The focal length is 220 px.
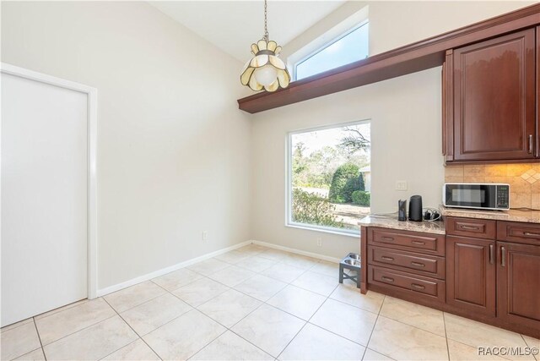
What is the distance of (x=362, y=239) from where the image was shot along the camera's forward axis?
2.50 meters

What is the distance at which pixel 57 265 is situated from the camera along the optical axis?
2.21 meters

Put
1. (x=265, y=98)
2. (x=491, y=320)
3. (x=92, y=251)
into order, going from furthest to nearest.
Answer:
(x=265, y=98)
(x=92, y=251)
(x=491, y=320)

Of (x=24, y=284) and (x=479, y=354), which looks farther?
(x=24, y=284)

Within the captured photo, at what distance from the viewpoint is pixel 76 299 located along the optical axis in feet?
7.63

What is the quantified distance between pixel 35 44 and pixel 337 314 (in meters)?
3.86

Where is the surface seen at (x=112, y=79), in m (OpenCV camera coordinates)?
(-1.84, -1.19, 2.53)

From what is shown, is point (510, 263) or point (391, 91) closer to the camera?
point (510, 263)

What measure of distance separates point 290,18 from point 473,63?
2.45 metres

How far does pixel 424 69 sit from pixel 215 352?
12.0 ft

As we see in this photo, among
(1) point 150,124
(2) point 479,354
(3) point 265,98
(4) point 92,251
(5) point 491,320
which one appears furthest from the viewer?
(3) point 265,98

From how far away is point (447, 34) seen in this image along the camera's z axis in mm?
2178

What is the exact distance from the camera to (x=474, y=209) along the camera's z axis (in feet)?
6.97

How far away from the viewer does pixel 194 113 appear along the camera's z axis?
3365 millimetres

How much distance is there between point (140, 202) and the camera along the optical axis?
9.15ft

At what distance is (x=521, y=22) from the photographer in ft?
6.17

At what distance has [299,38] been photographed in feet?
12.4

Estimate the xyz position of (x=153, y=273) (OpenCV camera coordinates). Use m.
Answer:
(-1.57, 1.25, 2.91)

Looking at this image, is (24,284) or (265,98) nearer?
(24,284)

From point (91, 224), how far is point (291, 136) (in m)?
3.18

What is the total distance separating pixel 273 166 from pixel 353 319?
2726 mm

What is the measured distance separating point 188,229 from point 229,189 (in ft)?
3.41

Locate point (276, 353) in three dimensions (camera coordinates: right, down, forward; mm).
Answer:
(48, 1303, 1624)
